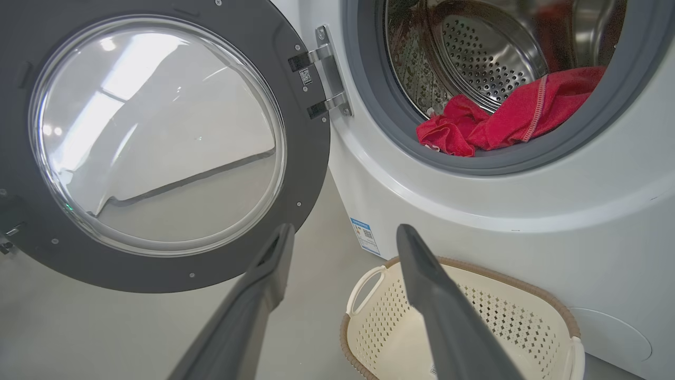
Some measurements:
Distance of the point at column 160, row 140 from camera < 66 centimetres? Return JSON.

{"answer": true}

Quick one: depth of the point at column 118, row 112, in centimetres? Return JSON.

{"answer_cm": 29.9}

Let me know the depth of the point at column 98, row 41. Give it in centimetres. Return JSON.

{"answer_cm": 26.9}

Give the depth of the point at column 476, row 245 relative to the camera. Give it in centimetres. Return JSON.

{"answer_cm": 37.0}

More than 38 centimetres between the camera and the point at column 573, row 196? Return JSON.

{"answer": false}

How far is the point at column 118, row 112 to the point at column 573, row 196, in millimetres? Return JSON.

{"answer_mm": 518}

